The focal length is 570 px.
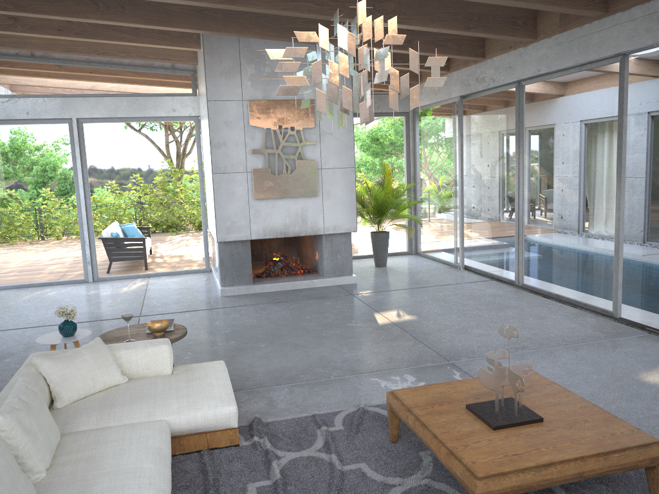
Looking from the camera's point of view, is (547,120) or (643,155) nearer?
(547,120)

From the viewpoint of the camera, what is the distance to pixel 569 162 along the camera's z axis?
666 cm

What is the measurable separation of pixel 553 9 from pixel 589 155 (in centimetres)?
165

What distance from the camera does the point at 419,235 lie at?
35.4 ft

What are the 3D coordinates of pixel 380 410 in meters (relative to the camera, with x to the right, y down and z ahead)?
(0.36, 1.16, 4.08)

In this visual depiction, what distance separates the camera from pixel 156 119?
9476 mm

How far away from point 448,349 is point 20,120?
7.57m

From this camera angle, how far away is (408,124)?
10.6 meters

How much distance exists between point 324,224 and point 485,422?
17.9 feet

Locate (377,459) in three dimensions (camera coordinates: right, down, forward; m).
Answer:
(0.29, 1.26, 3.39)

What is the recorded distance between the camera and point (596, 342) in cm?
537

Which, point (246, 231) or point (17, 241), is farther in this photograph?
point (17, 241)

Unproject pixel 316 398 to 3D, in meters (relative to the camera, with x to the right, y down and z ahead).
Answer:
(-0.10, 1.15, 4.34)

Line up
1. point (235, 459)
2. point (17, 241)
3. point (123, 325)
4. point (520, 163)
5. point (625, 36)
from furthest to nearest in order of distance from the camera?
point (17, 241), point (520, 163), point (123, 325), point (625, 36), point (235, 459)

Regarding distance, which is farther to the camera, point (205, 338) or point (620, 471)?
point (205, 338)

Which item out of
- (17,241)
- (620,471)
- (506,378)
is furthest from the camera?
(17,241)

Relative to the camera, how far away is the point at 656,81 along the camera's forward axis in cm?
1038

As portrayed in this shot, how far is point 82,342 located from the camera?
19.9ft

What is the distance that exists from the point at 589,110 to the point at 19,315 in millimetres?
7369

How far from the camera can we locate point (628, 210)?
11.3 m

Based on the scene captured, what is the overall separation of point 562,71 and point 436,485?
5.33 metres

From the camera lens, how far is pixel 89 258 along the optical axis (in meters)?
9.46

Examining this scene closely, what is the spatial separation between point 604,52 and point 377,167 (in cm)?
521
